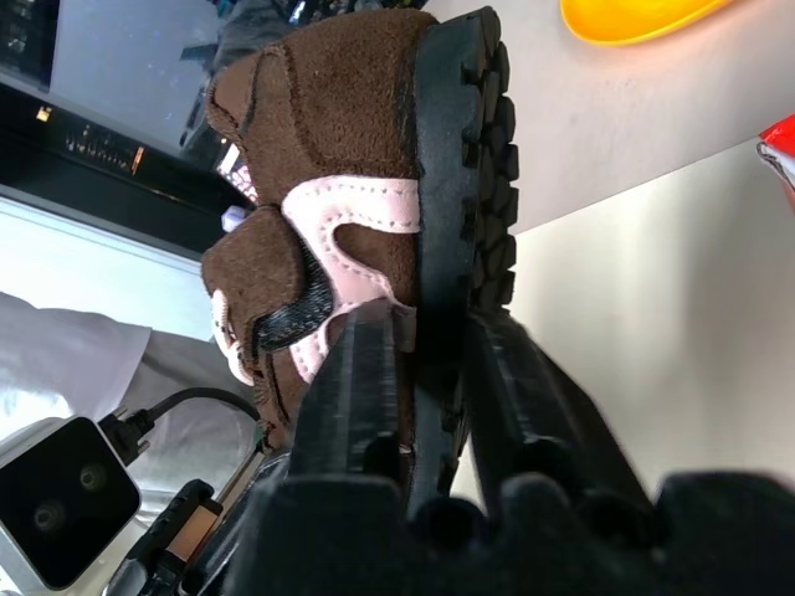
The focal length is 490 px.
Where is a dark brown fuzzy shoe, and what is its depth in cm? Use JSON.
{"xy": [370, 123], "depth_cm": 10.5}
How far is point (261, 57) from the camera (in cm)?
11.6
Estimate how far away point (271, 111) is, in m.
0.11
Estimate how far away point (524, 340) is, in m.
0.09
